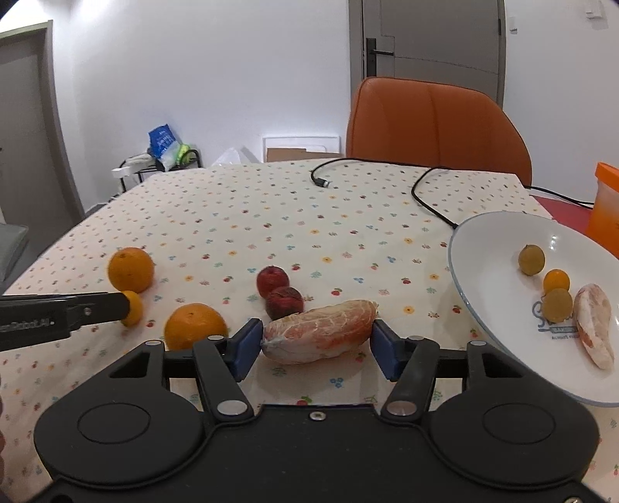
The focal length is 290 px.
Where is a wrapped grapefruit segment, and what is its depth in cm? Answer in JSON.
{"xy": [319, 336], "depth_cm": 12.4}
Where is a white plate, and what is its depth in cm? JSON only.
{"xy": [484, 263], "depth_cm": 20.5}
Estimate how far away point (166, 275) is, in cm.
23.6
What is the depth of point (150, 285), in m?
0.22
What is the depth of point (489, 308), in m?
0.18
